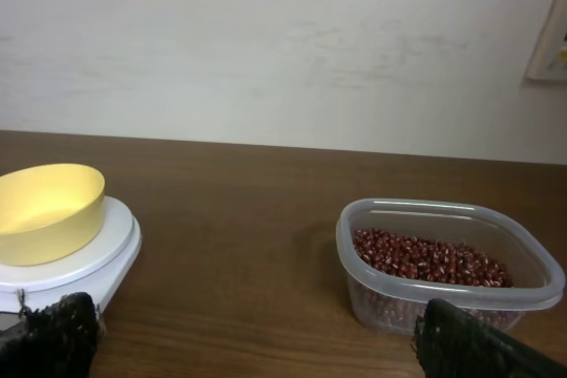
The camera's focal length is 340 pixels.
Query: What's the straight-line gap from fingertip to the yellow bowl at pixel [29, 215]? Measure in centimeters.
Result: 35.0cm.
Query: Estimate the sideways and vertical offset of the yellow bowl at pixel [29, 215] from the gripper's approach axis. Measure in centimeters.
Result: Left 24.2cm, down 10.0cm.
